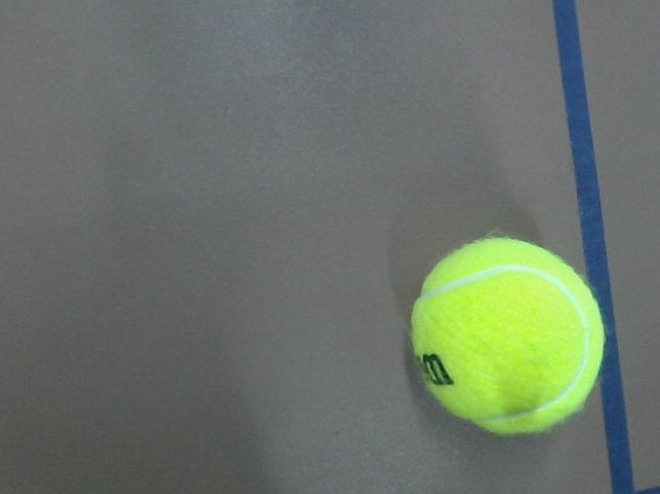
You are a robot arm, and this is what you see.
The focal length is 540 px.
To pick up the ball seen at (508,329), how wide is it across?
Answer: roughly 0.063 meters
